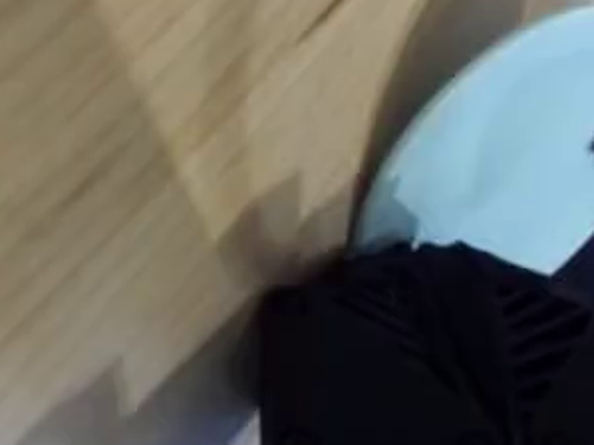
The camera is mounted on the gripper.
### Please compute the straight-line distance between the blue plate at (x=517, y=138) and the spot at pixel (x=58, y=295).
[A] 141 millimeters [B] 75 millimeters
[A] 141 millimeters

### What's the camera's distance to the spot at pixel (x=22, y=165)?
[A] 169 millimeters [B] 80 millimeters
[B] 80 millimeters

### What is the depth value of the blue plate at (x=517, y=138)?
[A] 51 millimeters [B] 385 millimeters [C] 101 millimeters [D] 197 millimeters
[D] 197 millimeters

